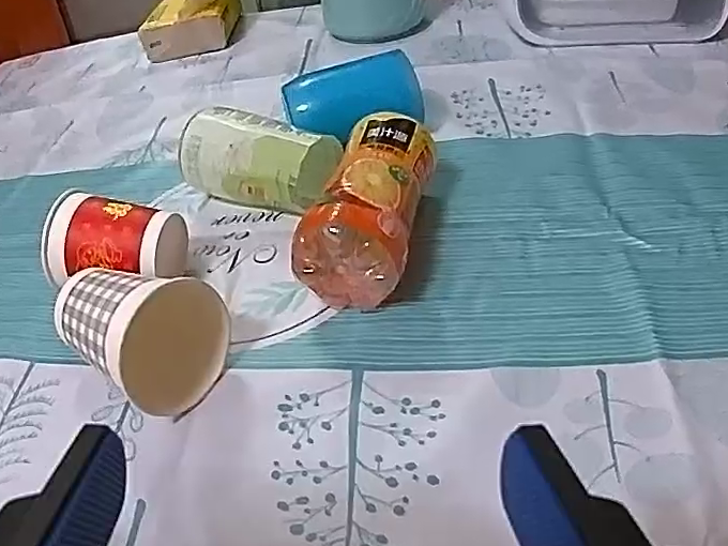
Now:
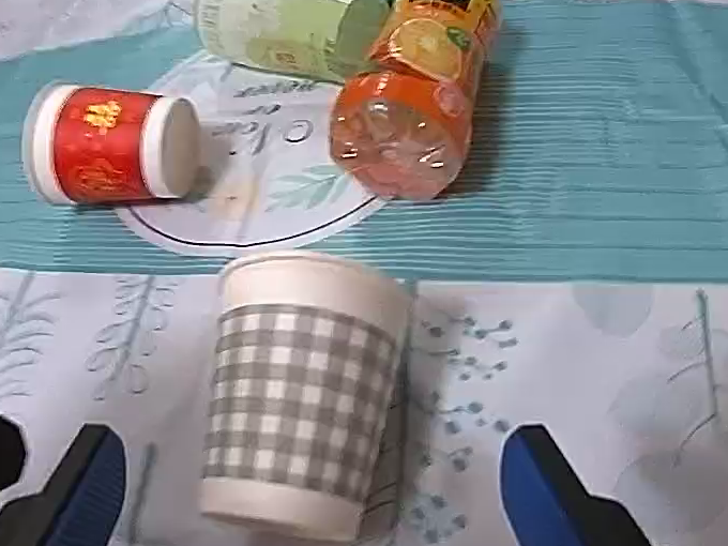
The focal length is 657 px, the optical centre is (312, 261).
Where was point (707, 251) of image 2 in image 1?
[607, 338]
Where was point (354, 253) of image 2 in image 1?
[311, 351]
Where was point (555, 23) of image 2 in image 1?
[485, 160]
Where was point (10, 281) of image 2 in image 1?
[12, 369]
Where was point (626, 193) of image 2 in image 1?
[539, 297]
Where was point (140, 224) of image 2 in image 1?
hidden
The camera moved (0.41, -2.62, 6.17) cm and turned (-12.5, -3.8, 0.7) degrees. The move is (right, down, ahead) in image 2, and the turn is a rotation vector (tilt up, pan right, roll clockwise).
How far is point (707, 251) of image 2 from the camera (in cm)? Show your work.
Match in image 1: (607, 338)
Lens distortion: too large to triangulate
Depth by eye ≈ 25.3 cm
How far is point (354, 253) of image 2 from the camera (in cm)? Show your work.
Match in image 1: (311, 351)
Lens distortion: small
Corrected for the turn = (311, 351) rotated by (12.5, 3.8, -0.7) degrees = (355, 207)
Shift in y = 207 - 253 = -46 px
Pixels from centre = 207 - 261 = -54 px
Depth = (focal length · move down - pixels from centre · move ahead) / shift = (657 · (-2.62) - (-54) · 6.17) / (-46) = (-1721.34 - (-333.18)) / (-46) = -1388.16 / (-46) = 30.2 cm
